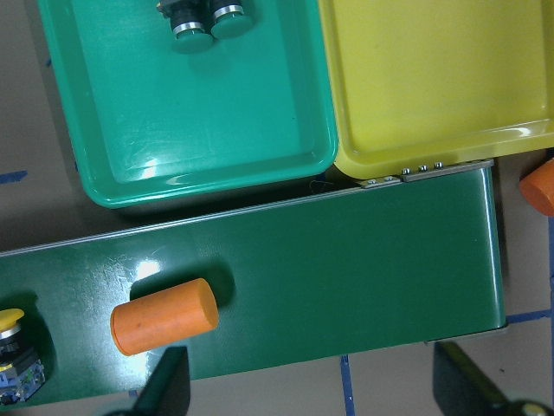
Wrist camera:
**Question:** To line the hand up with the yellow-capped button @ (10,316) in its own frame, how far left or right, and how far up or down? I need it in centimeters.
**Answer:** 24.7cm left, 5.8cm down

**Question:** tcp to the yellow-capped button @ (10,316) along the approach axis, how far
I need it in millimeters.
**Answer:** About 185mm

